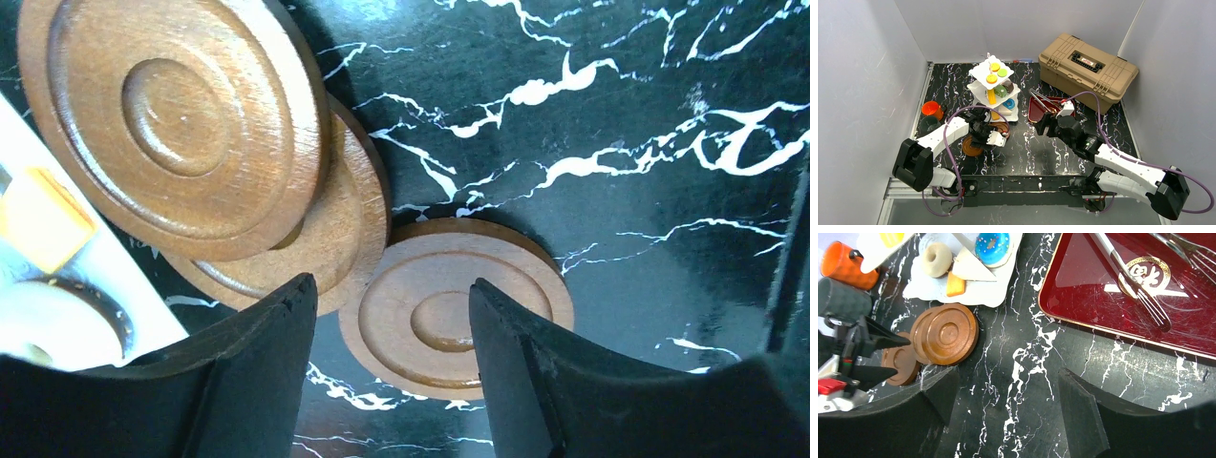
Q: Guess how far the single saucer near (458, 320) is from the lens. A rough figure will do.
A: 198 millimeters
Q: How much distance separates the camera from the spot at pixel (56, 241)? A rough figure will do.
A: 183 millimeters
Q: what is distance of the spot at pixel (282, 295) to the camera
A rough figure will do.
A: 120 millimeters
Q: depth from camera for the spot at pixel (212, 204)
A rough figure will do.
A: 156 millimeters
